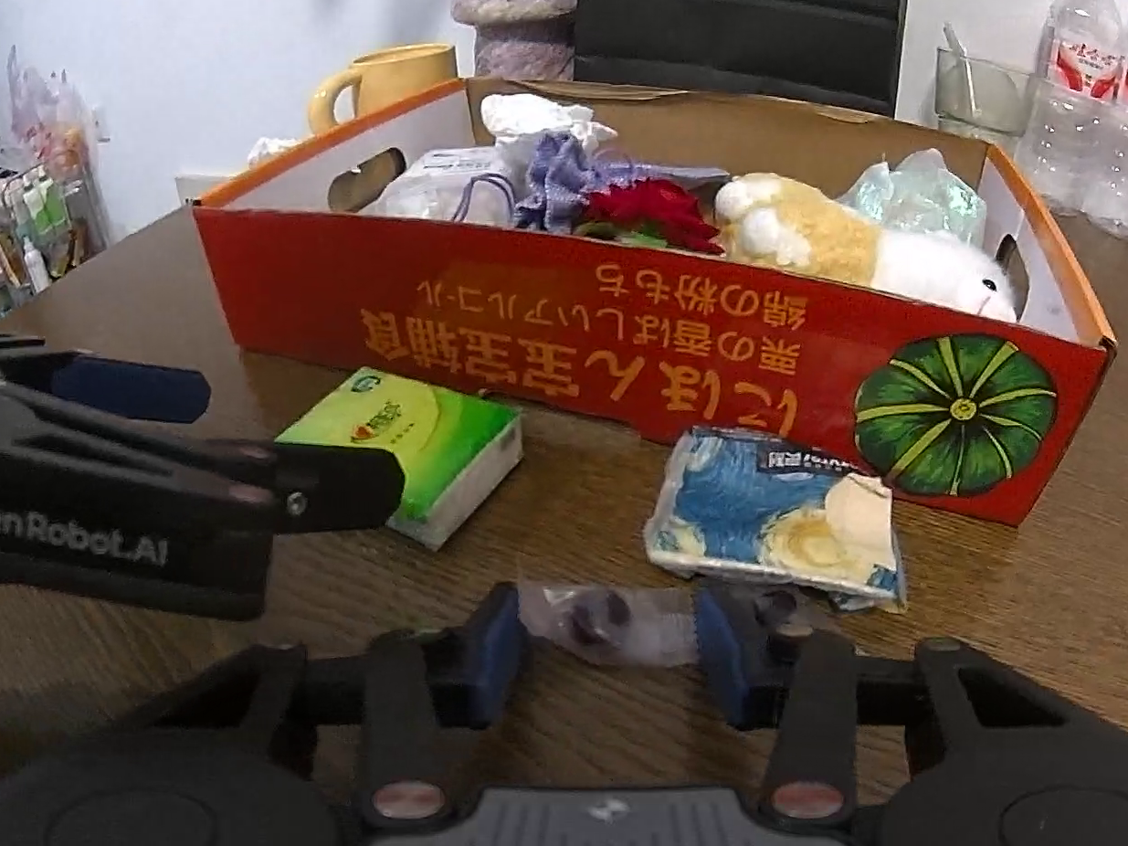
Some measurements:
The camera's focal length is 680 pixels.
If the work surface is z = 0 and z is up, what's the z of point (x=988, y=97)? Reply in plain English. Relative to the work surface, the height of point (x=988, y=97) is 7.7 cm.
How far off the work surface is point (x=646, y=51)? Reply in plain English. Point (x=646, y=51) is 7.6 cm above the work surface.
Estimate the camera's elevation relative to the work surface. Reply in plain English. The lens's height over the work surface is 14.9 cm.
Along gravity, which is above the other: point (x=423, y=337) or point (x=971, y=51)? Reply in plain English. The one that's higher is point (x=971, y=51).
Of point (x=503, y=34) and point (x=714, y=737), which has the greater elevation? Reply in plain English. The one that's higher is point (x=503, y=34).
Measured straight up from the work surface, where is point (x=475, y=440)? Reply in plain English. Point (x=475, y=440) is 2.1 cm above the work surface.
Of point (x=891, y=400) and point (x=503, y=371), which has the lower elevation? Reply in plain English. Of point (x=891, y=400) and point (x=503, y=371), point (x=503, y=371) is lower.
